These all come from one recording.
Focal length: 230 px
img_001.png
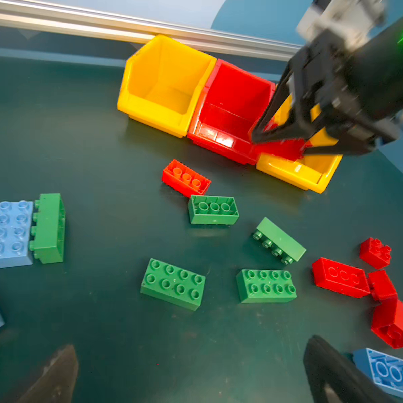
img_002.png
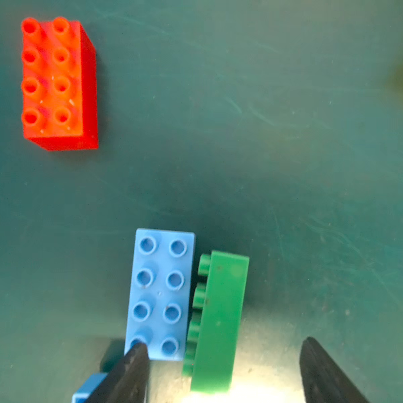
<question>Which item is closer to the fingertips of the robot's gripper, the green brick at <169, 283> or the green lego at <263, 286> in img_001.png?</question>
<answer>green brick</answer>
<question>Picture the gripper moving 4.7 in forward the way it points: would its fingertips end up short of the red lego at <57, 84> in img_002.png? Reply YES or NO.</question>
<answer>NO.</answer>
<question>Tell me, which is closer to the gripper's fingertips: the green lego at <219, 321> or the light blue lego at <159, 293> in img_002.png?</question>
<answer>green lego</answer>
